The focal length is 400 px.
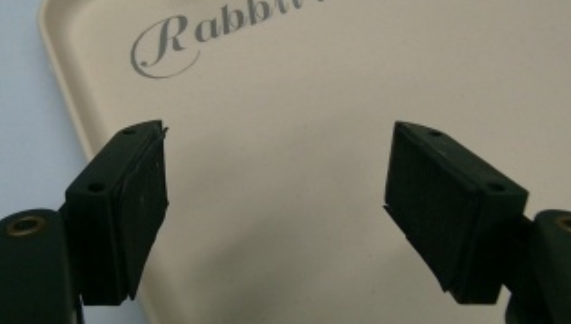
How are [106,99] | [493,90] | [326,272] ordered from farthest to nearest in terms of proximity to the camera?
[493,90] > [106,99] > [326,272]

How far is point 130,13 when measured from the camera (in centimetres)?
17.2

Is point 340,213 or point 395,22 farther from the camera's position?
point 395,22

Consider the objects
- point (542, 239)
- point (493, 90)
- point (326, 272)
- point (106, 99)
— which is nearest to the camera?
point (542, 239)

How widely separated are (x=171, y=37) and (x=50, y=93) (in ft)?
0.184

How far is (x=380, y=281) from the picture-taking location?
0.131m

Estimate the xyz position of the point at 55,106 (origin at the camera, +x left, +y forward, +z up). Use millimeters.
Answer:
(93, 151, 22)

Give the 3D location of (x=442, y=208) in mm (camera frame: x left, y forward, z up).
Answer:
(-32, 85, -9)

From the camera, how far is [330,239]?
0.136 meters

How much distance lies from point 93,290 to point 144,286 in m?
0.048

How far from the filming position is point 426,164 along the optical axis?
90mm

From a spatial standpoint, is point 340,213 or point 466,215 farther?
point 340,213

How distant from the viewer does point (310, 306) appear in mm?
126

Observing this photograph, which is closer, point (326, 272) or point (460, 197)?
point (460, 197)

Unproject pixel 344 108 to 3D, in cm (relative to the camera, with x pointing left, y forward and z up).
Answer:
(-2.3, 16.1, 2.2)

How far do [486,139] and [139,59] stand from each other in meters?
0.145

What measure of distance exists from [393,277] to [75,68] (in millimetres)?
145

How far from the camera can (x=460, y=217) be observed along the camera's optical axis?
0.079m

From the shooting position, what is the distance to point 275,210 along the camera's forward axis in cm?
13.8

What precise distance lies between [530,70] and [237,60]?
0.129 meters

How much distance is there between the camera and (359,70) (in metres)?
0.171

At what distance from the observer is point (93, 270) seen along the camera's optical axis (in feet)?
0.233

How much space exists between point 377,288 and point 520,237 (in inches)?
2.45
